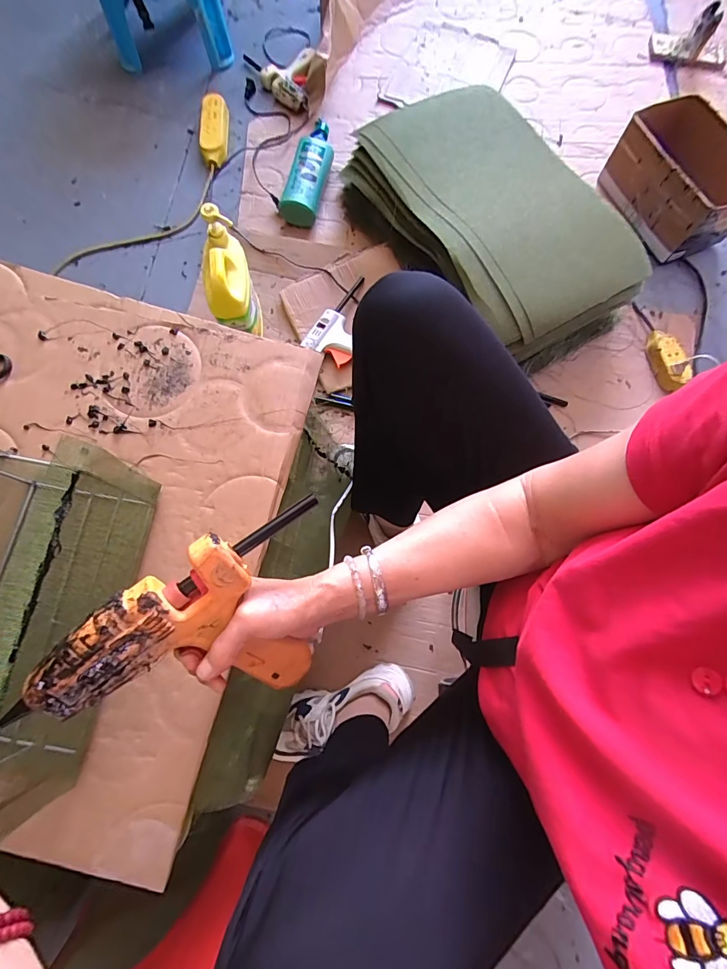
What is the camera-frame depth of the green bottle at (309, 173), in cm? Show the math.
Edge pixels: (326, 123), (291, 226)
True size across the view ≈ 25.2 cm
Apparent size = √((326 - 291)² + (226 - 123)²) = 109 px
Focal length ≈ 410 px
Depth = focal length · true size / apparent size = 410 · 25.2 / 109 = 94.8 cm
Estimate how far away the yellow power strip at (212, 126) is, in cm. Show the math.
Edge pixels: (216, 93), (212, 166)
True size across the view ≈ 17.7 cm
Apparent size = √((216 - 212)² + (166 - 93)²) = 73 px
Depth = focal length · true size / apparent size = 410 · 17.7 / 73 = 99.4 cm
